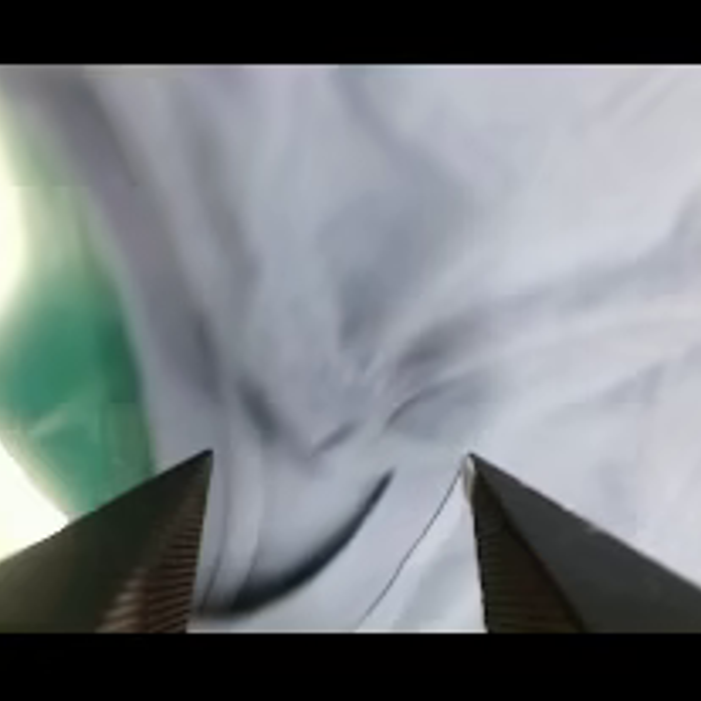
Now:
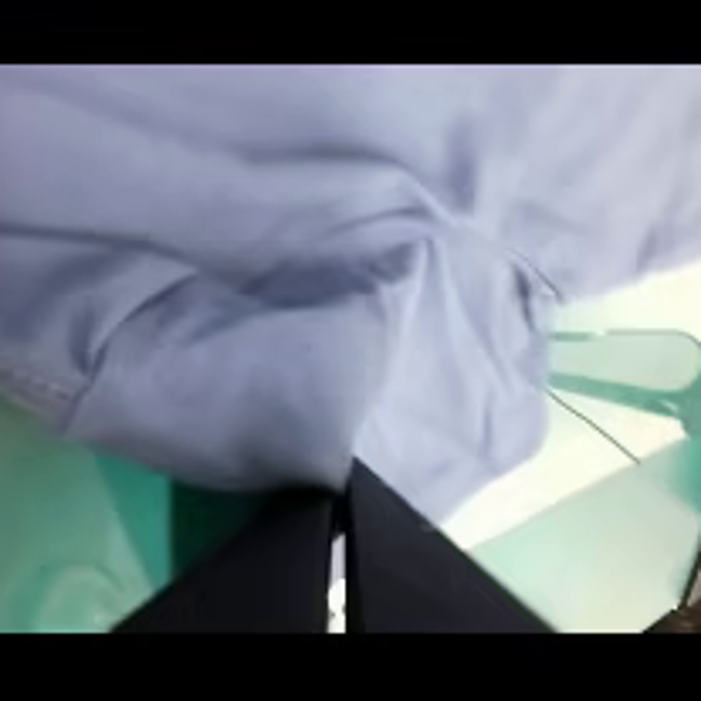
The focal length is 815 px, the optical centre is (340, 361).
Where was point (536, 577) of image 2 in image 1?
out of view
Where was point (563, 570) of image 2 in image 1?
out of view
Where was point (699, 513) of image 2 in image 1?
out of view
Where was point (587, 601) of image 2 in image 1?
out of view
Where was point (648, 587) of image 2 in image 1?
out of view
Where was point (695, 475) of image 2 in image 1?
out of view
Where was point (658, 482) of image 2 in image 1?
out of view
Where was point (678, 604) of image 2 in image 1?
out of view
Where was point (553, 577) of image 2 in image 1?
out of view
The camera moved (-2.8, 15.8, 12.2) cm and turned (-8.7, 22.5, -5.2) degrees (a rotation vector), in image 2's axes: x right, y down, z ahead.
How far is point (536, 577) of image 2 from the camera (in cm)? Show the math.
Match in image 1: out of view, so can't triangulate
Depth by eye ≈ 43.3 cm
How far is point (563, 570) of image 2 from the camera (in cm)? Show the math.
Match in image 1: out of view, so can't triangulate
Depth by eye ≈ 45.1 cm
